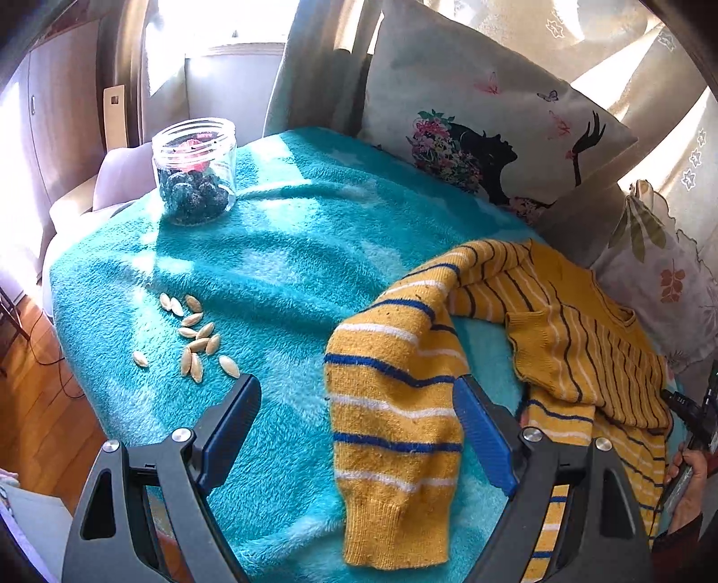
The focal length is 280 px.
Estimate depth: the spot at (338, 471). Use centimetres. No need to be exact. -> 12
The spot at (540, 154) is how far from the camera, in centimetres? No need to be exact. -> 26
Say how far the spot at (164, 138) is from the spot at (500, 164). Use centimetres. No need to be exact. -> 40
